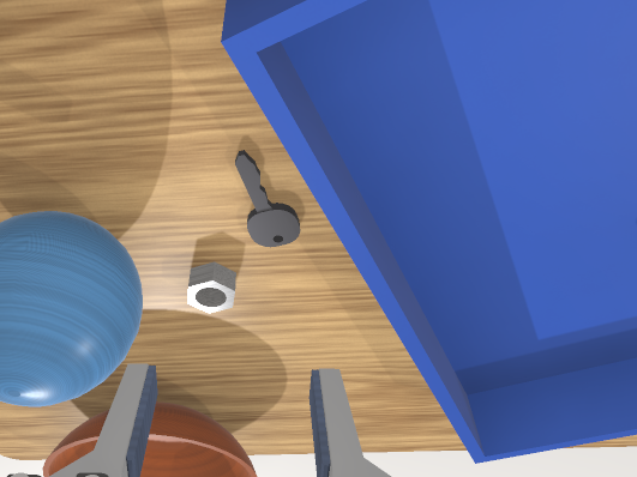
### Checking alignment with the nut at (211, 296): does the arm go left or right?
Left.

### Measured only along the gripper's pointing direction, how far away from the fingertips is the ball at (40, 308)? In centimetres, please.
1.8cm.

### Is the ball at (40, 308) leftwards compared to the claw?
Yes.

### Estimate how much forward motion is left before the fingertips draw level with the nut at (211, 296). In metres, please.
0.079m.

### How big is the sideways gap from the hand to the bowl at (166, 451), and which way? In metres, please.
Left by 0.050m.

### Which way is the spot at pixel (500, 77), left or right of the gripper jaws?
Right.

